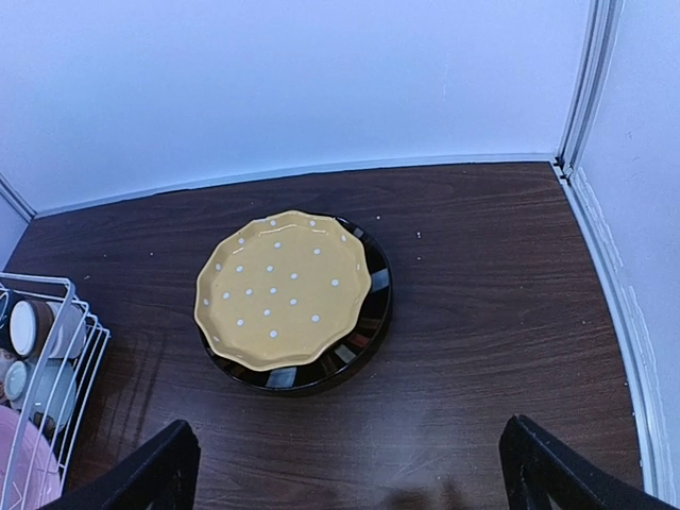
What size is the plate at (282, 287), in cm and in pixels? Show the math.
True span ~ 19.2 cm
Opposite edges: (195, 314), (367, 269)
Span in the image = sqrt((367 - 195)**2 + (314 - 269)**2) = 178 px
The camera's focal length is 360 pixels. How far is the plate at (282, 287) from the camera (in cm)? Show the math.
Depth = focal length * true span / span in the image = 360 * 19.2 / 178 = 38.8 cm
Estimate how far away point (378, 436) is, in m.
0.30
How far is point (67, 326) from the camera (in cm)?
34.2
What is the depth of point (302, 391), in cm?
34.3
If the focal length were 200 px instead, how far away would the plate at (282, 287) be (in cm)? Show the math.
Depth = focal length * true span / span in the image = 200 * 19.2 / 178 = 21.6 cm
